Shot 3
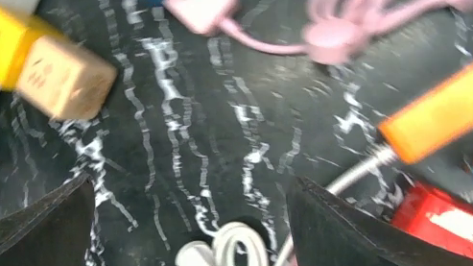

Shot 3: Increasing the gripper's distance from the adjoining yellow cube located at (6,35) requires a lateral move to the right.
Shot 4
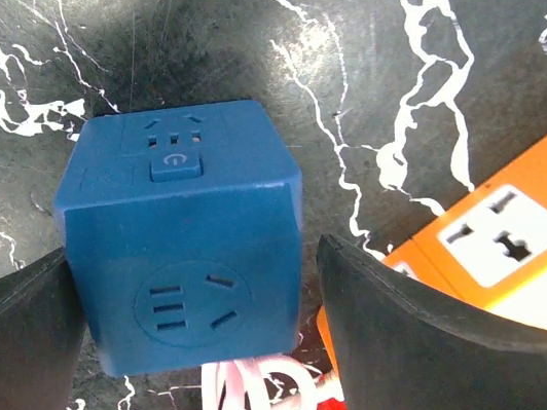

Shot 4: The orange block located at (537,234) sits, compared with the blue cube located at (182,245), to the right in the photo.
